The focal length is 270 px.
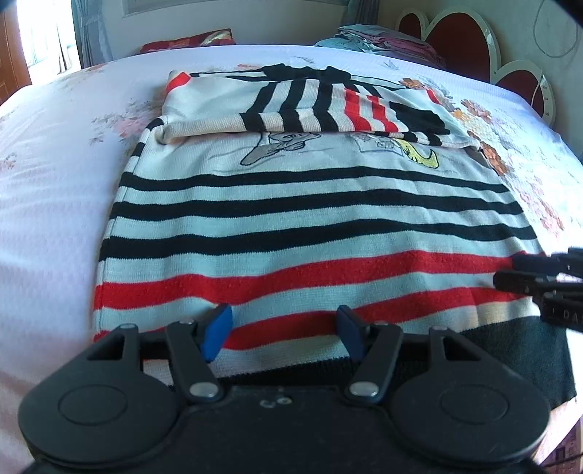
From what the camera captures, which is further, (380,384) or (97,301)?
(97,301)

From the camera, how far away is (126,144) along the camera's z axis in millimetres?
261

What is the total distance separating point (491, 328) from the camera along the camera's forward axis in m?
0.16

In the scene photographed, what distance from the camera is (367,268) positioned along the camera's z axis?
0.590ft

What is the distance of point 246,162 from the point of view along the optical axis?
0.24 meters

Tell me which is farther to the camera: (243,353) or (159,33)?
(159,33)

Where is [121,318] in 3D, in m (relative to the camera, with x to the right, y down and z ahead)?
(-0.103, 0.044, 0.143)

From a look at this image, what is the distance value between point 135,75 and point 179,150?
0.35 metres

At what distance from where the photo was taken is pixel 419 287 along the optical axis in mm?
169

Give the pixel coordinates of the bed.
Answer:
(54, 175)

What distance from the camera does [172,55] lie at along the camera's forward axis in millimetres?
469

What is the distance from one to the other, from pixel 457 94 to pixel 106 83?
793 mm

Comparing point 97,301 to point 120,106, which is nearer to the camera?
point 97,301

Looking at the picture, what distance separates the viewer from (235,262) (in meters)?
0.18

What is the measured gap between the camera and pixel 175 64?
1.410 feet

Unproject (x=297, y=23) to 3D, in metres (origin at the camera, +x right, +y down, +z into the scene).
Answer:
(0.086, -1.613, 1.452)

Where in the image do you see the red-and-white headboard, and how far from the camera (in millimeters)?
[455,47], 1019 millimeters

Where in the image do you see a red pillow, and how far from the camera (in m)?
[190, 41], 1.280 m

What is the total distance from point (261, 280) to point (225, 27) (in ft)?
6.61

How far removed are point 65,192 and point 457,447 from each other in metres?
0.33
